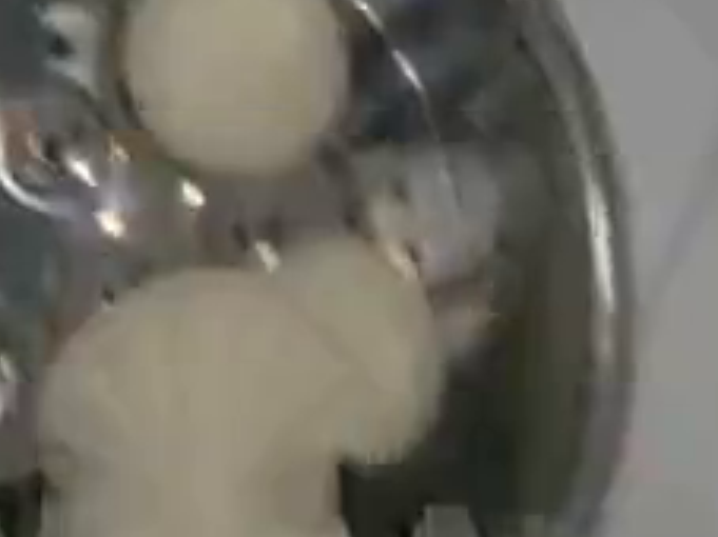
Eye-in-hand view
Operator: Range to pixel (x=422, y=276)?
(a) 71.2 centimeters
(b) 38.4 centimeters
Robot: b
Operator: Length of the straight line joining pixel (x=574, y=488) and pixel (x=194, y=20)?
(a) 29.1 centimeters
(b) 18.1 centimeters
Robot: b
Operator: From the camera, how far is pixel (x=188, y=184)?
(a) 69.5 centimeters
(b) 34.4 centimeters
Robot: b
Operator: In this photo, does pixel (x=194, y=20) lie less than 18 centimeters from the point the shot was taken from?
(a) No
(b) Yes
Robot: a
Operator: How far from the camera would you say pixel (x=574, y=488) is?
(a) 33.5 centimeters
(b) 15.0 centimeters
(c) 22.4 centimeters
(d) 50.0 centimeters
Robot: a
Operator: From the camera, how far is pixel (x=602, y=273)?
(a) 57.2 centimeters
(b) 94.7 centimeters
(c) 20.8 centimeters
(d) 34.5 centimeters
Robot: d
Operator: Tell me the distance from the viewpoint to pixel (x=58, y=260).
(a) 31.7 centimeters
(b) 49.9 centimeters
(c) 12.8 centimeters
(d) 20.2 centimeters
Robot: a
